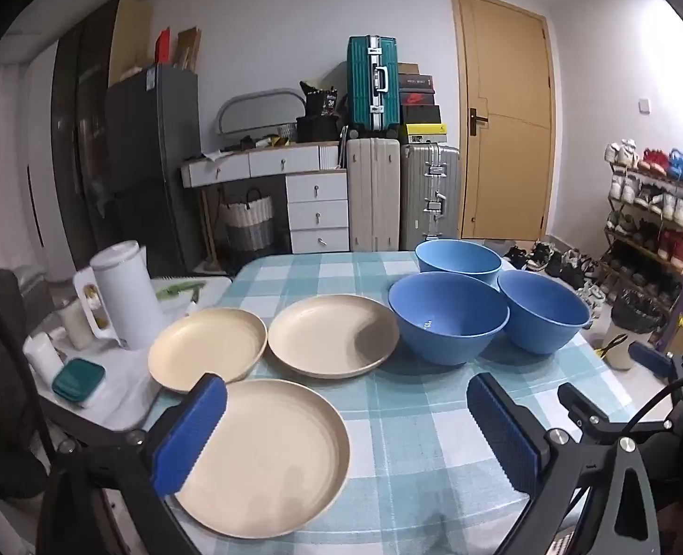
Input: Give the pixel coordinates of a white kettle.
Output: column 124, row 296
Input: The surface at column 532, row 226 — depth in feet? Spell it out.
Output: seven feet
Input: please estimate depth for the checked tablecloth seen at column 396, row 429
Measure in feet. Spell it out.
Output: one foot
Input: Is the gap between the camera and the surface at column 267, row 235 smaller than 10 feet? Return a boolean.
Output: true
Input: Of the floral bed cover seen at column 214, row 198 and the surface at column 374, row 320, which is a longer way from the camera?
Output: floral bed cover not found
